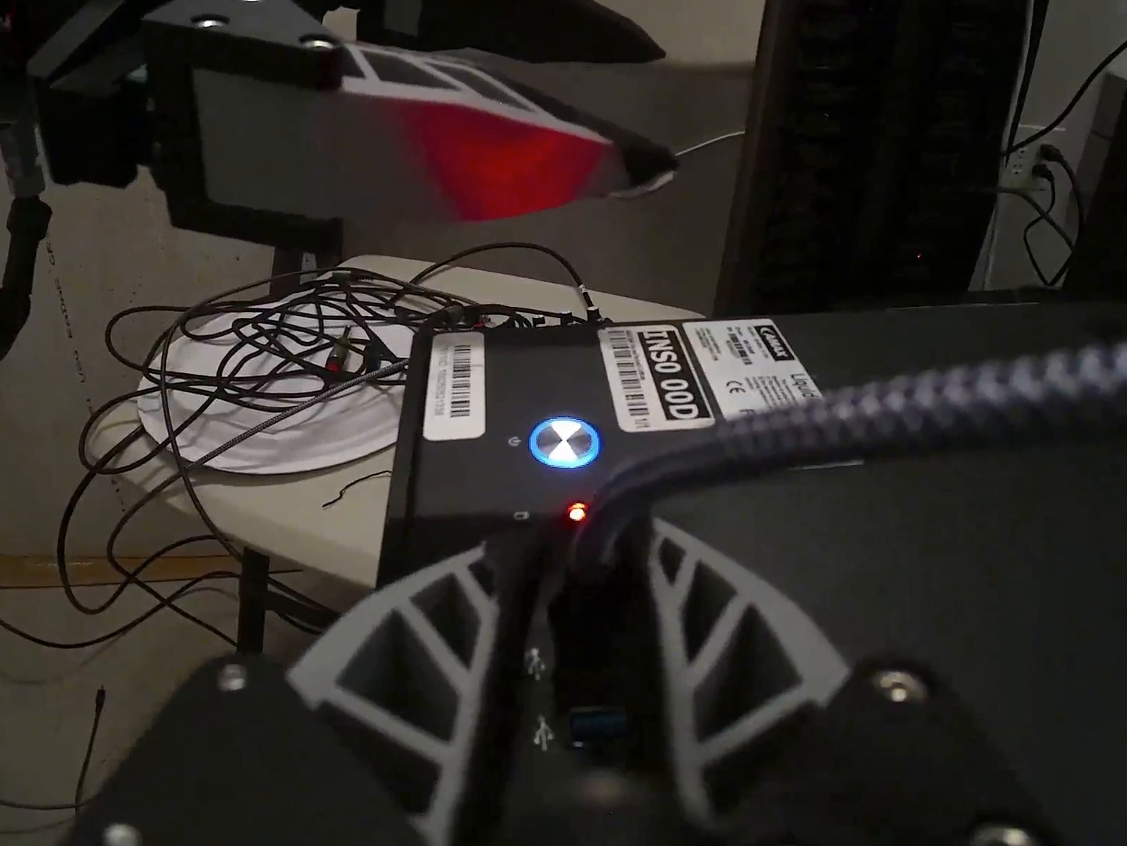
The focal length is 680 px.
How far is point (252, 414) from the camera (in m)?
0.504
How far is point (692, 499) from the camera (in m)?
0.157
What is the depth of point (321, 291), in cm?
66.5
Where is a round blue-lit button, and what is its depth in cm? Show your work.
Location: (565, 444)
Edge pixels: (529, 442), (599, 442)
Span in the image = 599 - 529 = 70 px
Actual span ~ 1.8 cm
Depth = focal length * actual span / span in the image = 680 * 1.8 / 70 = 17.5 cm
